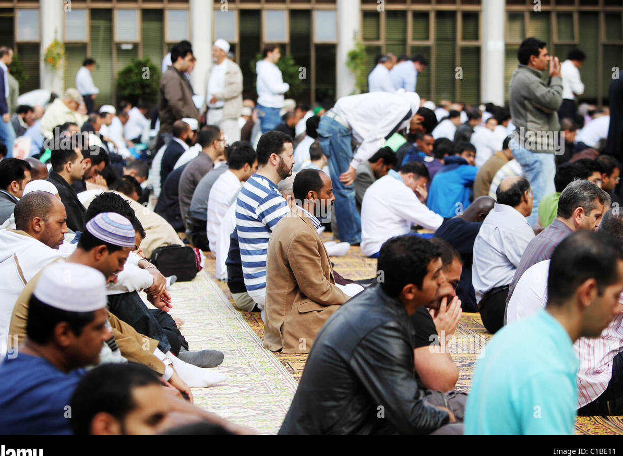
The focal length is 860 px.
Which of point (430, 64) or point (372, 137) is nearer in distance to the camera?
point (372, 137)

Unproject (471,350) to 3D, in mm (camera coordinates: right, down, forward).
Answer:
(1050, 806, 5642)

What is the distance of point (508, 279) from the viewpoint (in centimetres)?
589

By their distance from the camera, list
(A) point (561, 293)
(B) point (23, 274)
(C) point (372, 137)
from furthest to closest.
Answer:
(C) point (372, 137), (B) point (23, 274), (A) point (561, 293)

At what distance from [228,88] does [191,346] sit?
25.6 ft

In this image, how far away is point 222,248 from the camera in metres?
7.79

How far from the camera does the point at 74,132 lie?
9661 millimetres

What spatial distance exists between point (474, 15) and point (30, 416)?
19210mm

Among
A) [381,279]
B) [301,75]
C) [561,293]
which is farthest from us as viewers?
[301,75]

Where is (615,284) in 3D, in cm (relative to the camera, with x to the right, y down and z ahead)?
(84, 16, 238)

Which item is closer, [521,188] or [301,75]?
[521,188]

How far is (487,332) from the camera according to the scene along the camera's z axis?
240 inches

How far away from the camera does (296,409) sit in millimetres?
2957

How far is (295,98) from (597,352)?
16062 mm

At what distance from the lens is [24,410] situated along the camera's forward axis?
2.40 m

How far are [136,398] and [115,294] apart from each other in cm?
222

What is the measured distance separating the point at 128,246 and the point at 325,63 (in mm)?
16519

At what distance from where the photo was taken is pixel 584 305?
2.34 metres

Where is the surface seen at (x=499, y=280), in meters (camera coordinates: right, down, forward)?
(1.28, 0.36, 5.89)

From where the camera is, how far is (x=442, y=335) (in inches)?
146

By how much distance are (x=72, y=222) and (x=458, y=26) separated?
1527 cm

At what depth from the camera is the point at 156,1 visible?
1942 centimetres

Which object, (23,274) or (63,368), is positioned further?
(23,274)
